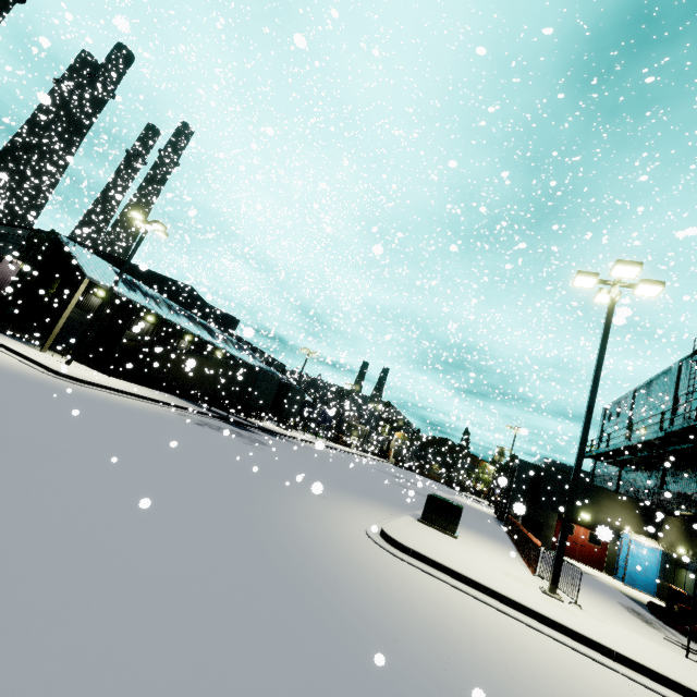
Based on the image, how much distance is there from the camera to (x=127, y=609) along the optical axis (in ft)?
11.0

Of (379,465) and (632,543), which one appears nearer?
(632,543)

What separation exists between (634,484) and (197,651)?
3389 centimetres

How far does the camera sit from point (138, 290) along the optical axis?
29047 mm

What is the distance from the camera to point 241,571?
489 centimetres

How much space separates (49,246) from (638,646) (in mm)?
35898

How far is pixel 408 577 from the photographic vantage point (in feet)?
24.1

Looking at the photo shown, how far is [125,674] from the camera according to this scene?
2.65 metres

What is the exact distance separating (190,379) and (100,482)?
74.7ft

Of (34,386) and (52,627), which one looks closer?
(52,627)

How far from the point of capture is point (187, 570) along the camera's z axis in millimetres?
4398

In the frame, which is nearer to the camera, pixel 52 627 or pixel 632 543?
pixel 52 627

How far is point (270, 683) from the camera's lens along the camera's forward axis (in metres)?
3.11

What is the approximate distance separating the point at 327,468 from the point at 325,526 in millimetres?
12869

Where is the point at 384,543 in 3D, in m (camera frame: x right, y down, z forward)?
(0.94, 5.05, 9.00)

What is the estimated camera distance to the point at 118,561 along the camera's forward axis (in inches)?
158

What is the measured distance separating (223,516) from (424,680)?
4.29m

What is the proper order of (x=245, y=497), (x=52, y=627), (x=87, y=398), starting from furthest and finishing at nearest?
(x=87, y=398)
(x=245, y=497)
(x=52, y=627)

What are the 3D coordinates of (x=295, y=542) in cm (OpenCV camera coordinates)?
(-103, 381, 683)

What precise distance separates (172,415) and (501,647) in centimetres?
1715

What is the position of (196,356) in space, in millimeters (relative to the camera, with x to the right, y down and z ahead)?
(-12172, 654, 27922)

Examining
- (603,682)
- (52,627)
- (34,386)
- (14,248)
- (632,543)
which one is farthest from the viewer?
(14,248)

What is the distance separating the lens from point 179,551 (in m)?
4.75
